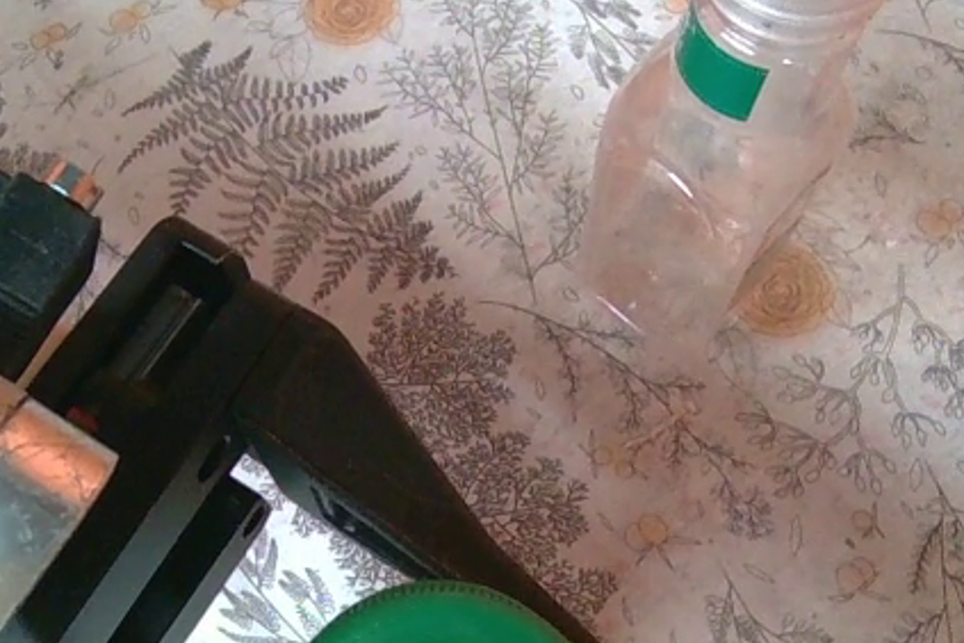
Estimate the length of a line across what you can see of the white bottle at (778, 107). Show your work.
Real size: about 5.8 cm
Edges: (659, 43), (846, 144)
Size in pixels = sqrt((846 - 659)^2 + (144 - 43)^2) = 213 px
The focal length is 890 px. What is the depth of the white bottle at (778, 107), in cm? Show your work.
Depth = focal length * real size / size in pixels = 890 * 5.8 / 213 = 24.2 cm
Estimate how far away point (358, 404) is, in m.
0.14
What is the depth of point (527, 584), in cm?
13.7
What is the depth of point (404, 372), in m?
0.33
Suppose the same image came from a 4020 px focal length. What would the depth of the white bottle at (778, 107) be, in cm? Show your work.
Depth = focal length * real size / size in pixels = 4020 * 5.8 / 213 = 109.5 cm
